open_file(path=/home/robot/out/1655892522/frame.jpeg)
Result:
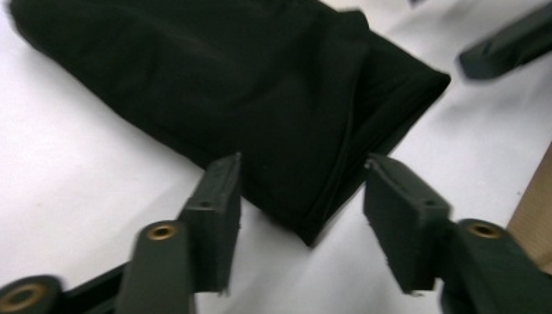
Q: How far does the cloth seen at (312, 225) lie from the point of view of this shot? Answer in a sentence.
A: The cloth seen at (312, 225) lies at roughly 10.6 cm from the camera.
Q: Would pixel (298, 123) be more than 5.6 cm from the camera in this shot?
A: Yes.
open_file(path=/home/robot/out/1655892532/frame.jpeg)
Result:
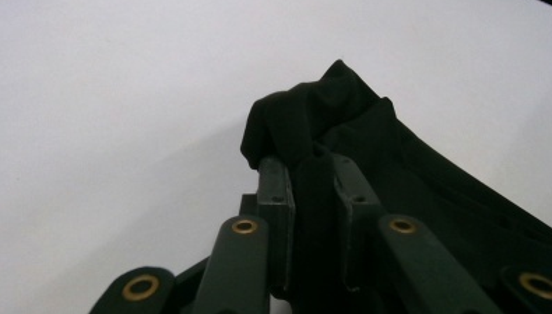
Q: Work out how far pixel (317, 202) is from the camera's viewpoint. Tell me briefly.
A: The camera sees pixel (317, 202) at a depth of 8.5 cm.
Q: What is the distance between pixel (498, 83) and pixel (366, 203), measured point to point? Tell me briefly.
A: From pixel (498, 83) to pixel (366, 203) it is 25.2 cm.
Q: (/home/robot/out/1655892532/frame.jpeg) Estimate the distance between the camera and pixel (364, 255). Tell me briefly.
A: The camera's distance to pixel (364, 255) comes out to 7.4 cm.
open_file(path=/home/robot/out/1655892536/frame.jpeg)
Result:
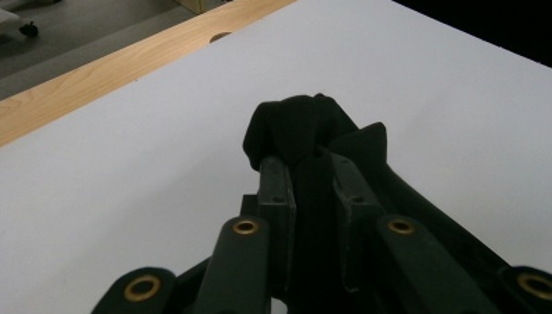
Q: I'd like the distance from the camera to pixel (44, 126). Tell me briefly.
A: Pixel (44, 126) has a depth from the camera of 29.3 cm.
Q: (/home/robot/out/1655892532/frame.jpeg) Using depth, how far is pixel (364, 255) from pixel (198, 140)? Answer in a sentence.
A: A string stretched from pixel (364, 255) to pixel (198, 140) would measure 12.5 cm.
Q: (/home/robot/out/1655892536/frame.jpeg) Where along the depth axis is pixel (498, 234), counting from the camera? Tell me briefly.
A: The distance between the lens and pixel (498, 234) is 25.2 cm.
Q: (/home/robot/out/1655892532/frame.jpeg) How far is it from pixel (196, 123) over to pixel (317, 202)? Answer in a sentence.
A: The actual distance between pixel (196, 123) and pixel (317, 202) is close to 11.9 cm.
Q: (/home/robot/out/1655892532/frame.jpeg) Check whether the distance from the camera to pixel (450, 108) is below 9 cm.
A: No.
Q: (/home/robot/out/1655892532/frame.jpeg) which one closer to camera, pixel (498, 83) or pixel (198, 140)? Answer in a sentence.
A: Pixel (498, 83) and pixel (198, 140) differ in depth, and the closer of them is pixel (198, 140).
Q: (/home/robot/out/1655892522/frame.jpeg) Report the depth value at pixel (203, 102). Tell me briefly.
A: Looking through the camera, pixel (203, 102) is about 12.6 cm away.
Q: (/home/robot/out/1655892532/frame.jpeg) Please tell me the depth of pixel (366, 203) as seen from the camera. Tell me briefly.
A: Pixel (366, 203) has a depth from the camera of 7.4 cm.
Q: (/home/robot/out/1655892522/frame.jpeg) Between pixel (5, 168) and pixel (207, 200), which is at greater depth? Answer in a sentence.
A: Of pixel (5, 168) and pixel (207, 200), the more remote from the camera is pixel (5, 168).
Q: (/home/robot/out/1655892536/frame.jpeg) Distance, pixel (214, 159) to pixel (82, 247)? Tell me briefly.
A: Between pixel (214, 159) and pixel (82, 247), the distance is 12.5 cm.
